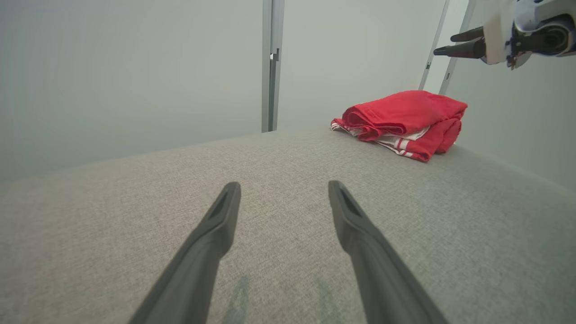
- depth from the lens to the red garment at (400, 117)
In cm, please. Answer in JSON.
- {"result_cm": 35.9}
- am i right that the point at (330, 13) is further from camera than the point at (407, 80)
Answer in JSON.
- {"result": false}
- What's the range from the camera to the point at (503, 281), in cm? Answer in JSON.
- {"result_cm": 15.2}
